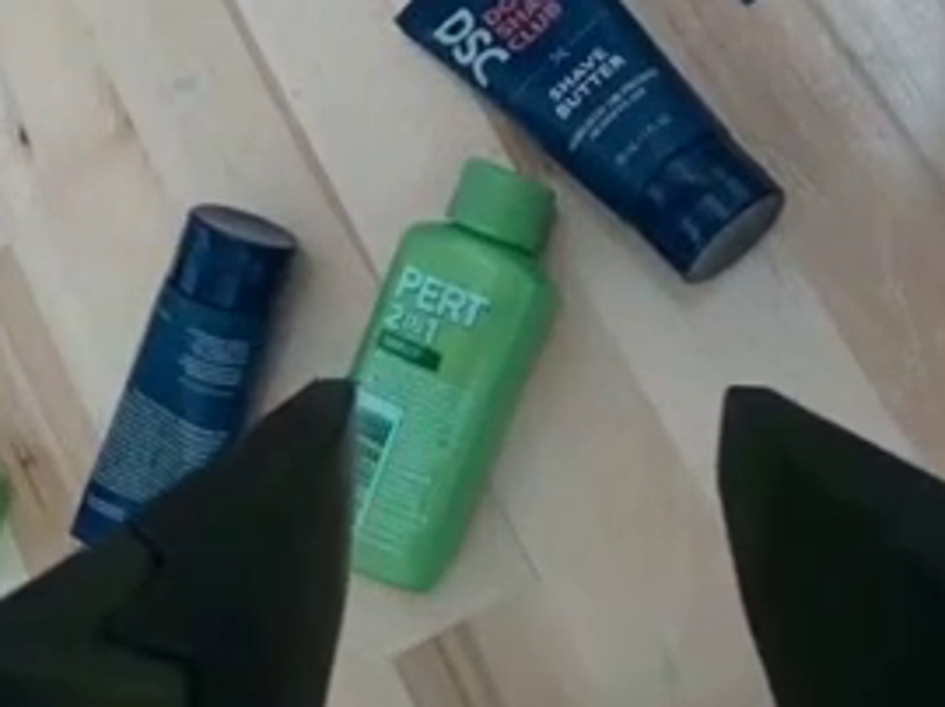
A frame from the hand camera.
Q: Width across the green bottle near x=439, y=379, please. Give it in centimeters. Format: JSON
A: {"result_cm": 4}
Q: the depth at the green bottle near x=439, y=379? Give it in centimeters. Format: JSON
A: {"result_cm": 26}
Q: Looking at this picture, how long is the green bottle near x=439, y=379? Give it in centimeters. Format: JSON
A: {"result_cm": 10}
Q: Could you estimate how far the navy tube near x=589, y=131 is from the camera? Give it in centimeters. Format: JSON
A: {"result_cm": 25}
